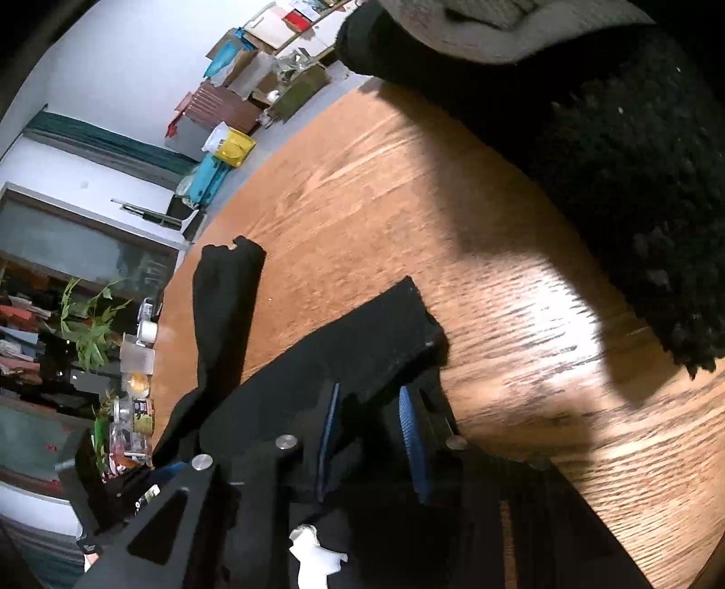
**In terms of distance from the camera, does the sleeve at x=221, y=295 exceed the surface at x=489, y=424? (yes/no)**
yes

